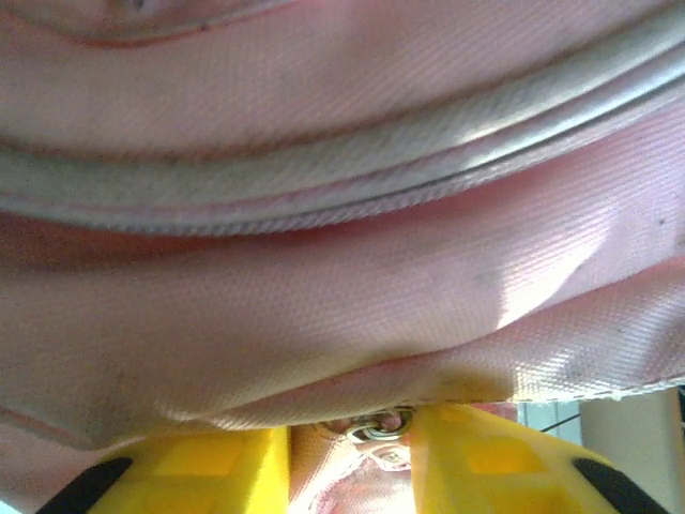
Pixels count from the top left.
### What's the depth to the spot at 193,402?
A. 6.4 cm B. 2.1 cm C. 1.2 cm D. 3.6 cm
A.

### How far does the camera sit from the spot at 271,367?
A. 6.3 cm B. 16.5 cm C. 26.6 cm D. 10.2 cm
A.

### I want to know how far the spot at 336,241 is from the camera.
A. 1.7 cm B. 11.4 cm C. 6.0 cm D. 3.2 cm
C.

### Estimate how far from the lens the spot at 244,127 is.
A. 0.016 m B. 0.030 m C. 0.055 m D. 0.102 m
C.

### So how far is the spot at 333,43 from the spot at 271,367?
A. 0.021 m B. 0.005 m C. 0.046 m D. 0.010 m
C.

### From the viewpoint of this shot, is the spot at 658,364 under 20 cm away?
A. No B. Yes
B.

